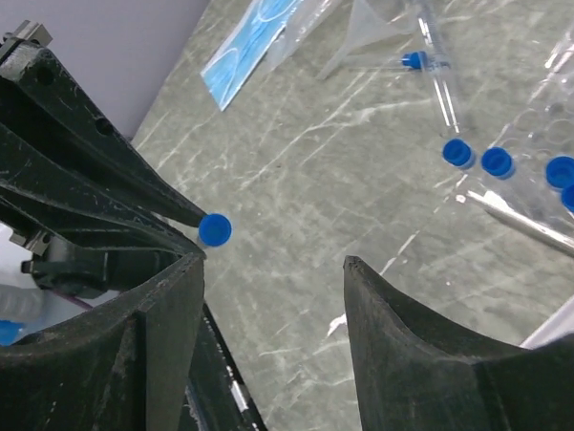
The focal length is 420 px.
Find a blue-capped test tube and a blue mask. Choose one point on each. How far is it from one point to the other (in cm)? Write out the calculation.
Blue-capped test tube: pixel (214, 231), depth ≈ 16.4 cm
Blue mask: pixel (228, 69), depth ≈ 54.3 cm
Gap in the image plane ≈ 20.0 cm
Depth gap = 54.3 − 16.4 = 37.9 cm
Total distance = √(gap in the image plane² + depth gap²) = √(20.0² + 37.9²) = 42.9 cm
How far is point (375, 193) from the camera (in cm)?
34.4
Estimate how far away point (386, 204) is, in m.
0.335
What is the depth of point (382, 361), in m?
0.084
